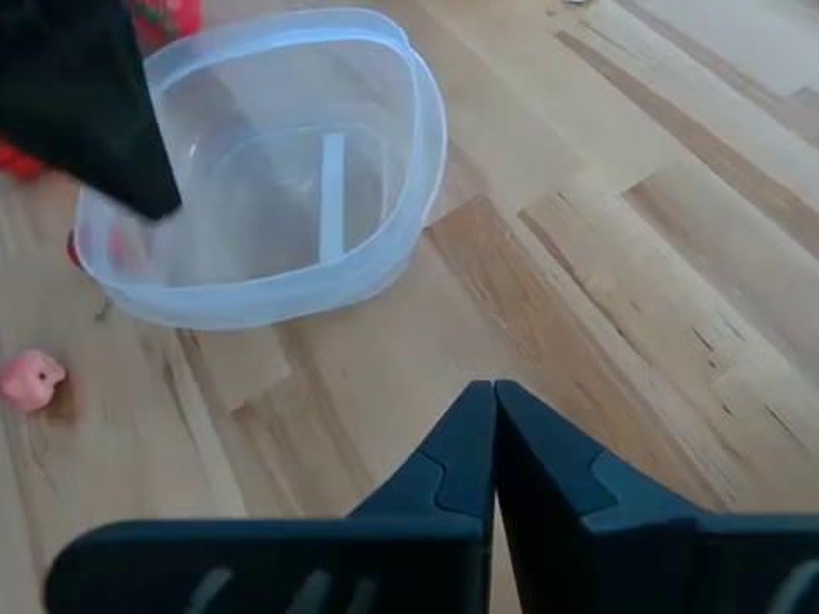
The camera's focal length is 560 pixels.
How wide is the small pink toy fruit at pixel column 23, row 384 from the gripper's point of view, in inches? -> Approximately 1.0 inches.
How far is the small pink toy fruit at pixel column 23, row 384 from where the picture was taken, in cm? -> Approximately 26.3 centimeters.
